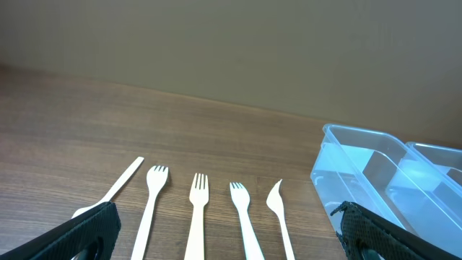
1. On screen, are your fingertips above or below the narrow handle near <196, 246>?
above
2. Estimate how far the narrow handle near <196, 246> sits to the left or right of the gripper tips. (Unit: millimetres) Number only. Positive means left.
+38
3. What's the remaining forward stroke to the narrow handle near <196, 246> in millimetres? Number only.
105
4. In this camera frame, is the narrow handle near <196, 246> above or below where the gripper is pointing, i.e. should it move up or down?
down
